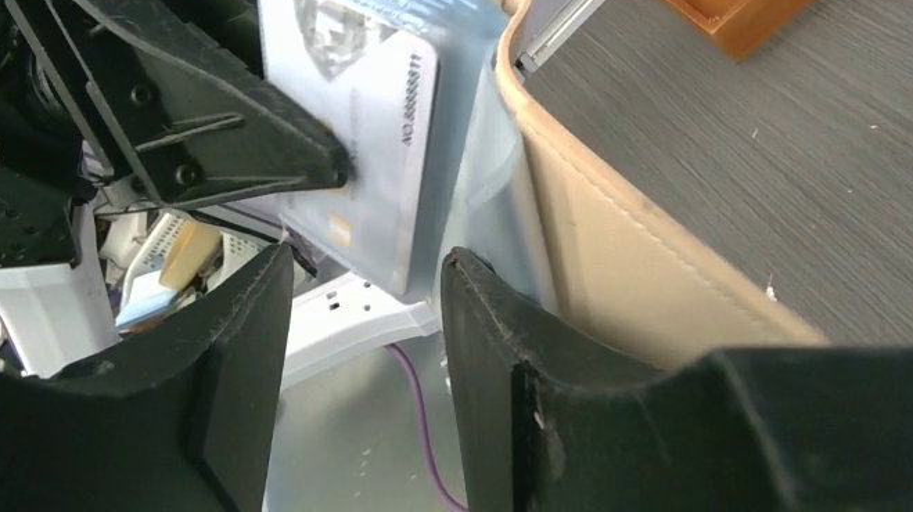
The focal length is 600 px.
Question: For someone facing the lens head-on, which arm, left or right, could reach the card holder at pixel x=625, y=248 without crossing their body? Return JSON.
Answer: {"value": "left"}

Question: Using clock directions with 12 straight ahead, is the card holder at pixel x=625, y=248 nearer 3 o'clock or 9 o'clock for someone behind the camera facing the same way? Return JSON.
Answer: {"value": "3 o'clock"}

